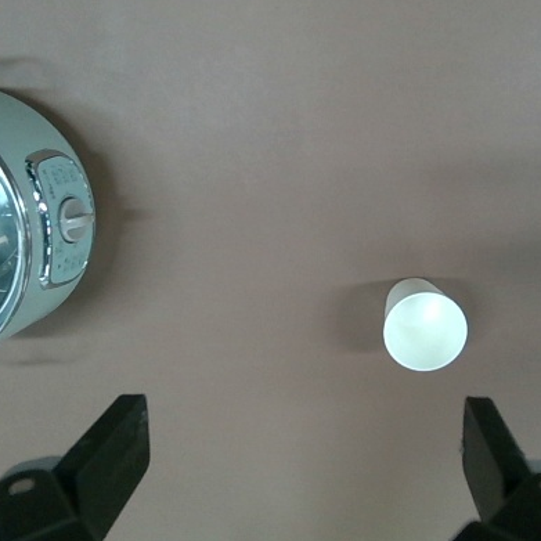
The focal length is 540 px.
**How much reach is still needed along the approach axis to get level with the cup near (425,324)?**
0.325 metres.

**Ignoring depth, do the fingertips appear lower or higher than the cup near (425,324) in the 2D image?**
Lower.

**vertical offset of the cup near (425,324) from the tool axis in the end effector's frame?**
Down by 0.059 metres.

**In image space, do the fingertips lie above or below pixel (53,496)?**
Above.

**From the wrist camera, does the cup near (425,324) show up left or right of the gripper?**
Right.

